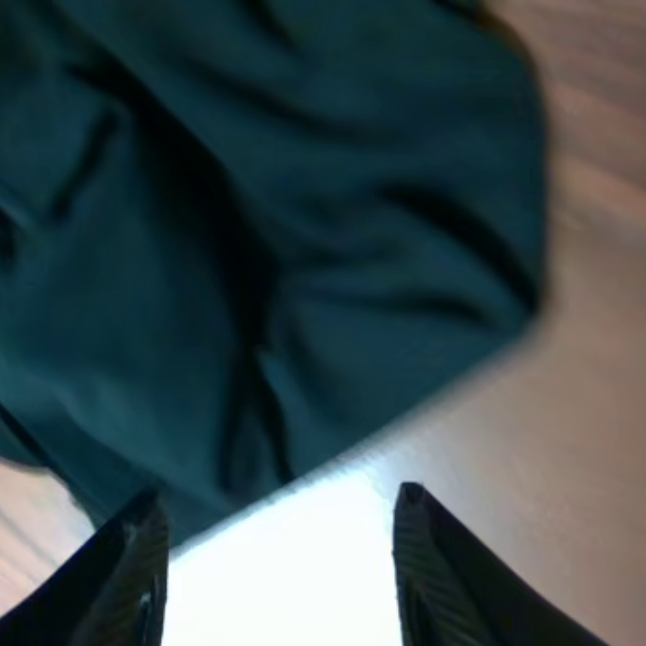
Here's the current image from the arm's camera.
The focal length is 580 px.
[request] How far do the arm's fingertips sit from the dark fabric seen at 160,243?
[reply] About 0.156 m.
